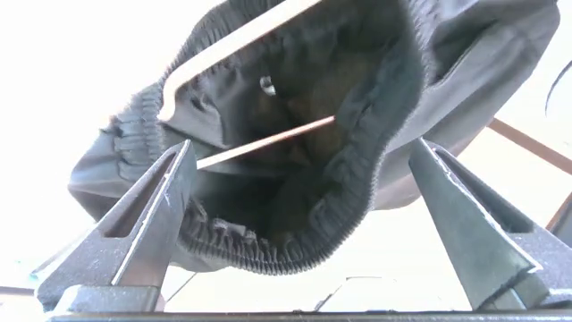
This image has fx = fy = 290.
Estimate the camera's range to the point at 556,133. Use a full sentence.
The point at 556,133 appears at a camera distance of 48.7 in.

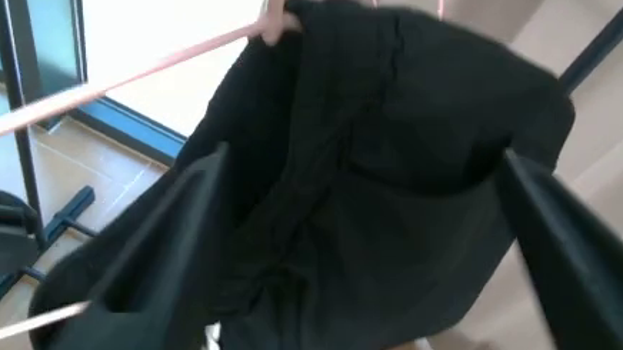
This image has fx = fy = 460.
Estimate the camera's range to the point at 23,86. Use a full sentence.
The point at 23,86 appears at a camera distance of 55.2 in.

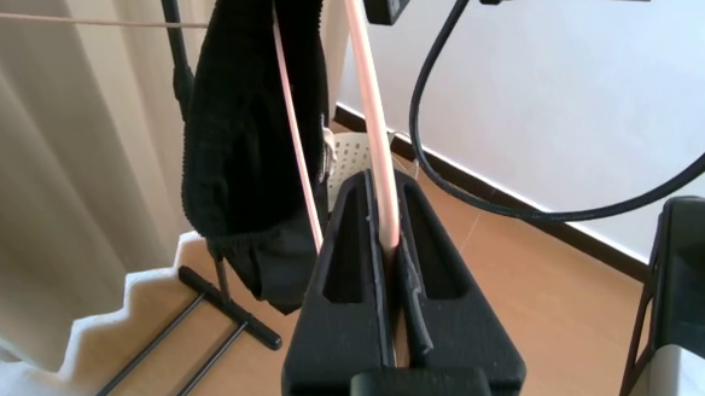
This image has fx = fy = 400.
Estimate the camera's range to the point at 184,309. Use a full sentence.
The point at 184,309 appears at a camera distance of 46.2 in.

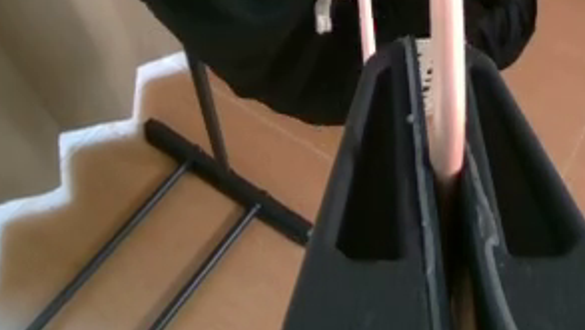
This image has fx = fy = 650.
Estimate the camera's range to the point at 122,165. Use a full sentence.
The point at 122,165 appears at a camera distance of 51.4 in.

